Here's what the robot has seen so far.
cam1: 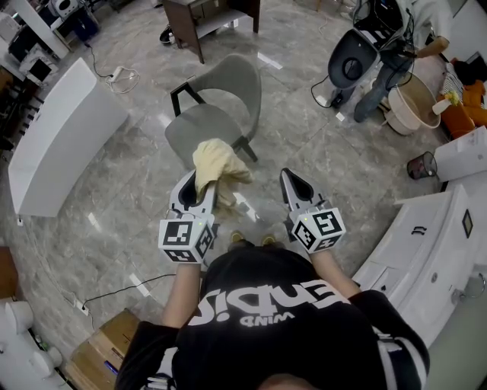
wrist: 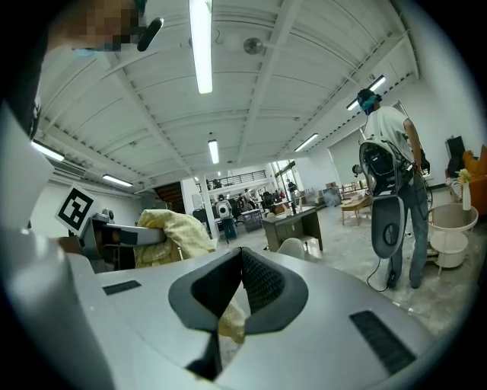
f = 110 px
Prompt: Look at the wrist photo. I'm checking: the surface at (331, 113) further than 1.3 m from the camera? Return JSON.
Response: {"result": true}

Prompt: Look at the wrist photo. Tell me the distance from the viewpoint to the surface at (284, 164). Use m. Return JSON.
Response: {"result_m": 4.93}

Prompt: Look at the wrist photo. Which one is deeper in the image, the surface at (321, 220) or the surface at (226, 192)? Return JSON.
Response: {"result": "surface at (226, 192)"}

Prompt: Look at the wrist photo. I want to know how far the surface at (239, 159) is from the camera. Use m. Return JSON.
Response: {"result_m": 3.99}

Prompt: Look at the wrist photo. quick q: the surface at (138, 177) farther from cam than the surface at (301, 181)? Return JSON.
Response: {"result": false}

